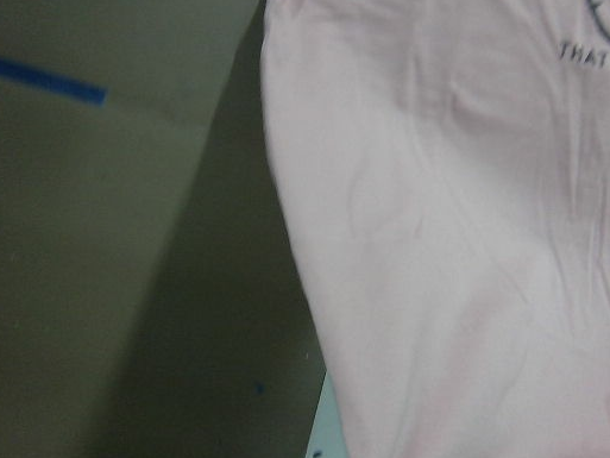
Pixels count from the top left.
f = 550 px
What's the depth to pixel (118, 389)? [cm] Looks like 35.5 cm.
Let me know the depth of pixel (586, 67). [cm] About 35.3 cm from the camera.
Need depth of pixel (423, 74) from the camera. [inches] 13.5 in or so.
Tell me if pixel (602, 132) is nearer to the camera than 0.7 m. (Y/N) Y.
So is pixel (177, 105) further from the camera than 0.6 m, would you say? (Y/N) N.
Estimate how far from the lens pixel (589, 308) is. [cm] I'd say 35.2 cm.
